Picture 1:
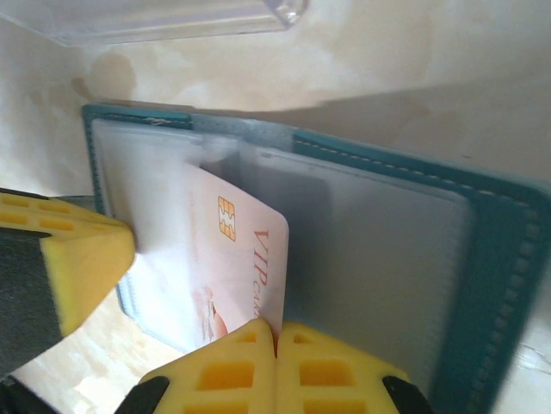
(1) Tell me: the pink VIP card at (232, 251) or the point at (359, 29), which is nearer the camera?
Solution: The point at (359, 29)
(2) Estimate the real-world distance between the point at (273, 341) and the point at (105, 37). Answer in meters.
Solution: 0.118m
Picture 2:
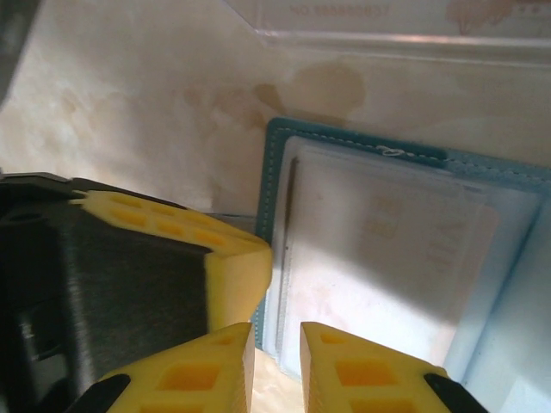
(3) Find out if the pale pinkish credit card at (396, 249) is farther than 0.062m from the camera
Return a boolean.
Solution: True
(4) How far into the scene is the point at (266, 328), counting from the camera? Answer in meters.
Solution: 0.142m
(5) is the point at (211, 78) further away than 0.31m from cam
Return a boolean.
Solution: False
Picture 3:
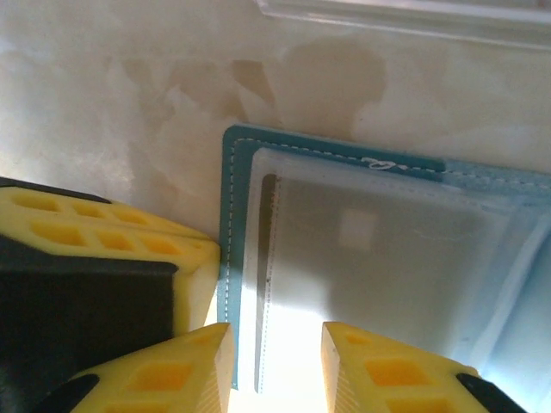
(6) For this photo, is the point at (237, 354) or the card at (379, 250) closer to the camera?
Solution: The card at (379, 250)
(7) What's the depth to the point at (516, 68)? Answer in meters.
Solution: 0.070m
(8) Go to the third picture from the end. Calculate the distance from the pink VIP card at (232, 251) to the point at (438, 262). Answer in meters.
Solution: 0.057m
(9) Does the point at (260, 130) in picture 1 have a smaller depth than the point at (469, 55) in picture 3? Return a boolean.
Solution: False
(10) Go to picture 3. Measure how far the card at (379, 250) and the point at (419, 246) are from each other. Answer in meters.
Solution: 0.010m
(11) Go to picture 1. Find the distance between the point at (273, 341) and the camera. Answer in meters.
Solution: 0.080m
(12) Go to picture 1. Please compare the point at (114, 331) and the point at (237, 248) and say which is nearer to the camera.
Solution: The point at (237, 248)
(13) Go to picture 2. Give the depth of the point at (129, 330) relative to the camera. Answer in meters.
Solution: 0.083m
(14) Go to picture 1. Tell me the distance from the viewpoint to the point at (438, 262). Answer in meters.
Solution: 0.085m
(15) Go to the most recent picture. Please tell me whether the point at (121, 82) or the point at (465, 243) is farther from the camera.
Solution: The point at (121, 82)
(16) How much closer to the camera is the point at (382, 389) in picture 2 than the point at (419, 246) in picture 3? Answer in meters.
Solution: 0.024m
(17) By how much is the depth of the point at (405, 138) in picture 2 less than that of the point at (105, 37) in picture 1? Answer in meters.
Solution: 0.023m
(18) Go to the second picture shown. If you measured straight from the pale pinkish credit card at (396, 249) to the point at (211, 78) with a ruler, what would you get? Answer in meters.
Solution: 0.091m
